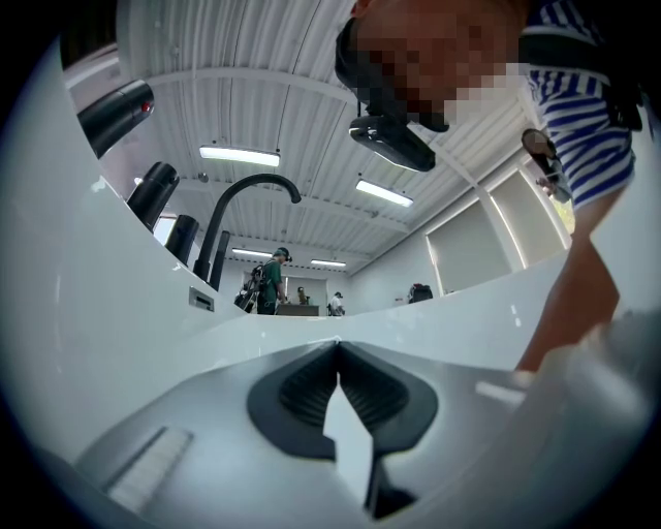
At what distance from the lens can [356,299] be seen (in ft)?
17.735

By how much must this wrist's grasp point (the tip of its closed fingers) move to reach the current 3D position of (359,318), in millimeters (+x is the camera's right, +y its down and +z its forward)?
(163, 283, 806)

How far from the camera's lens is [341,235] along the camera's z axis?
4056mm

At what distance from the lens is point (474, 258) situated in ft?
8.161

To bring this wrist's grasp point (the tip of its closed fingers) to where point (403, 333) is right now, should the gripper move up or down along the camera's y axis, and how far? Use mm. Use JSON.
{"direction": "down", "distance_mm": 238}

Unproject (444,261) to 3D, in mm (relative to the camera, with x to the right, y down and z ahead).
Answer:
(2533, -44, 3067)

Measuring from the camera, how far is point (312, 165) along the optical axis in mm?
2275

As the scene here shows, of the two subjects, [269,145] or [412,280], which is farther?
[412,280]

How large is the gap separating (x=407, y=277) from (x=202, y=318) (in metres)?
4.242

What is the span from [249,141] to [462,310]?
112.51 inches

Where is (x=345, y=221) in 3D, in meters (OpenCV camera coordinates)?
(0.317, -0.997, 3.587)

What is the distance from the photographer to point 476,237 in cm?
245.1

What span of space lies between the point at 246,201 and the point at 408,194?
3286mm

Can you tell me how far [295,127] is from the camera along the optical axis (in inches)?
66.79

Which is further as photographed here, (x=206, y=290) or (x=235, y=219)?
(x=235, y=219)

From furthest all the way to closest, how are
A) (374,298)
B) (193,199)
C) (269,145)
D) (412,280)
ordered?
(374,298) → (412,280) → (193,199) → (269,145)

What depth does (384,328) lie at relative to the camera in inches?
27.70

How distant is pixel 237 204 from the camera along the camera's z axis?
2.818 metres

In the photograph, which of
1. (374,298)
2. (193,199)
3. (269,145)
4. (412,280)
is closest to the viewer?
(269,145)

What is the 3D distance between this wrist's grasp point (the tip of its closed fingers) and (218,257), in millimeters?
423

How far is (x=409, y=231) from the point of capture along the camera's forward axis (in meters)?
3.601

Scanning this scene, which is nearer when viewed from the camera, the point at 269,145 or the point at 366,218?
the point at 269,145

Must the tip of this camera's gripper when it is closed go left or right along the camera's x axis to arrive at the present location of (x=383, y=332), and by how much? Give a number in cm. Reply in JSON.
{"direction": "right", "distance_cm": 24.3}

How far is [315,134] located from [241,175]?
143.6 cm

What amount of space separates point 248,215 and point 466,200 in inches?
187.03

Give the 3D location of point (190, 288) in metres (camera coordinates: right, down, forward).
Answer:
(-0.202, 0.036, 0.177)

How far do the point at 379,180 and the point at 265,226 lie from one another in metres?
2.734
